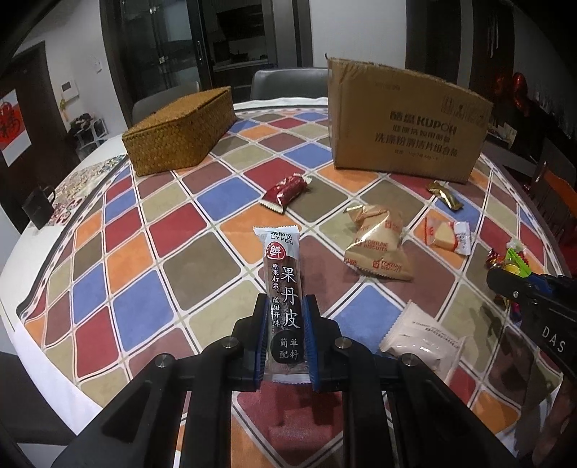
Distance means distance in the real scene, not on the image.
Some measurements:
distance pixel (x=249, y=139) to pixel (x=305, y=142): 111 millimetres.
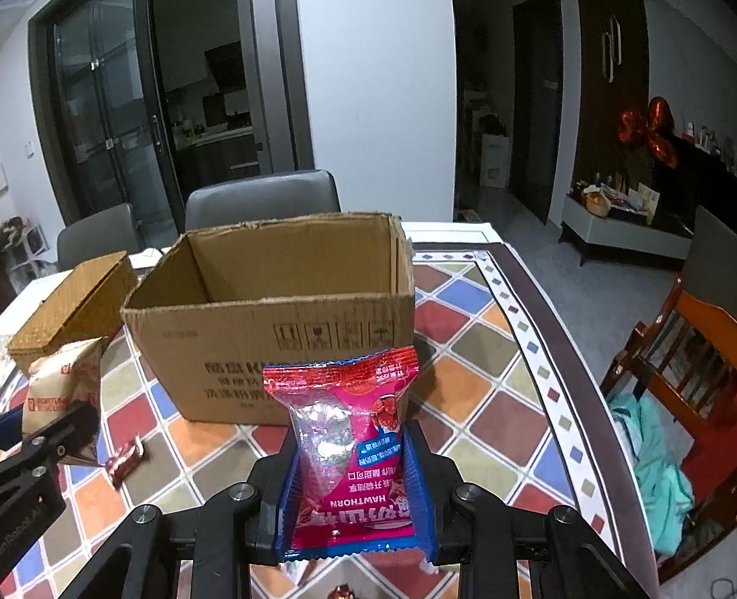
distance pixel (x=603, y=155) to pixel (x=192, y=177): 3802 millimetres.
